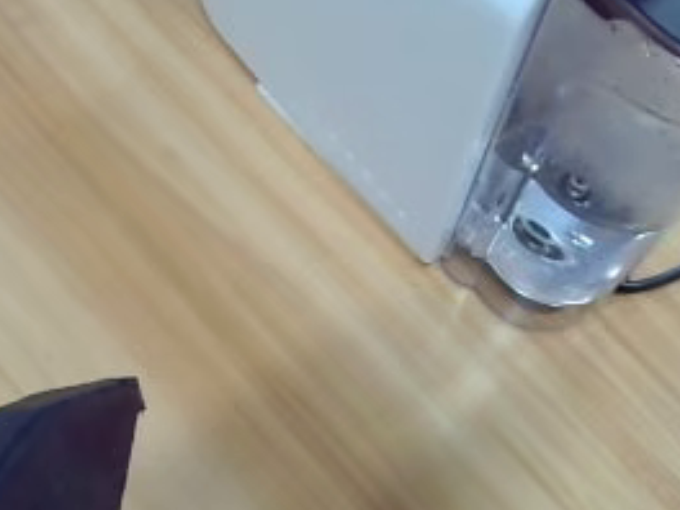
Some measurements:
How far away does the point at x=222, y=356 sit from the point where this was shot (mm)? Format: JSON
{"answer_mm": 330}
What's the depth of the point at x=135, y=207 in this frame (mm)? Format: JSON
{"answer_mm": 364}
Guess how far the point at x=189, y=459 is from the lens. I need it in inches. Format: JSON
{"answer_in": 12.0}
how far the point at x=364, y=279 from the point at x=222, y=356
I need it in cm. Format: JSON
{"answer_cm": 7.4}
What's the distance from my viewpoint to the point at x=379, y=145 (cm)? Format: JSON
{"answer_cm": 34.0}
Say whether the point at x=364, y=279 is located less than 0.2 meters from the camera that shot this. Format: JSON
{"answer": false}
